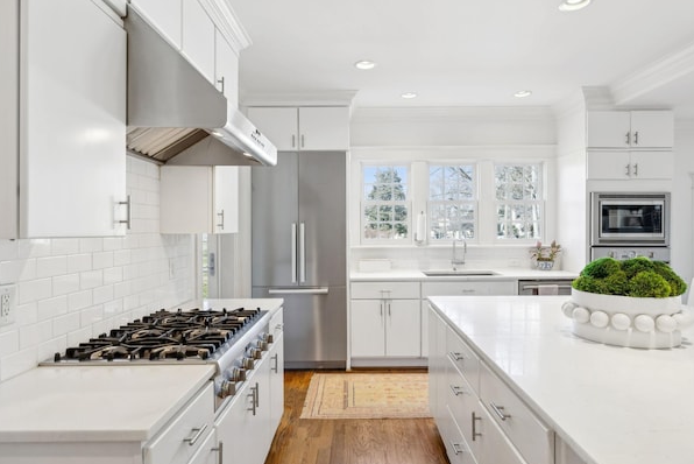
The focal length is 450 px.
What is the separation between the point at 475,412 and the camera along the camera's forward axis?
1.77 meters

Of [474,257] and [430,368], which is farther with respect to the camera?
[474,257]

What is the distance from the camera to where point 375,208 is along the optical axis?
490 cm

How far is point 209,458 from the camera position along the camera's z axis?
149cm

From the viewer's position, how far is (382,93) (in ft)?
13.7

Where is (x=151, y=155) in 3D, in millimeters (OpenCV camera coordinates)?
(-1036, -406, 2409)

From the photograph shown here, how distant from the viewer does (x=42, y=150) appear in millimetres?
1132

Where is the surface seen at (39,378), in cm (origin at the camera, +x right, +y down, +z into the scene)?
(-96, 46, 143)

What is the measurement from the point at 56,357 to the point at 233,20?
1.99 m

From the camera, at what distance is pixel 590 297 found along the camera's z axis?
170 centimetres

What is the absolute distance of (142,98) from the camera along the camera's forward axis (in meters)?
1.56

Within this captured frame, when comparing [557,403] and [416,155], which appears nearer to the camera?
[557,403]

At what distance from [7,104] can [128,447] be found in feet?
2.80

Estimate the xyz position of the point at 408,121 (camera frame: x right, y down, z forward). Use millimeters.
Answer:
(656, -1180, 4799)

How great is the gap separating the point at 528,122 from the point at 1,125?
4.71m

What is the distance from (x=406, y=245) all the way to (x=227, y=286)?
1907 millimetres

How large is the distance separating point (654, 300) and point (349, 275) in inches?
113

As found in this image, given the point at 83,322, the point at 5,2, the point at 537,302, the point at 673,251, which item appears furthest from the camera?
the point at 673,251

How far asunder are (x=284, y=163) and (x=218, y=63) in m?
1.63

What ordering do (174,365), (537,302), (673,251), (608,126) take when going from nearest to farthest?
(174,365) → (537,302) → (608,126) → (673,251)

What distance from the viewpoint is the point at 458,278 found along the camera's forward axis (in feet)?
13.7

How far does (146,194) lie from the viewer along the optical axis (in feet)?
7.95

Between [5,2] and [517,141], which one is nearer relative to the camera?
[5,2]
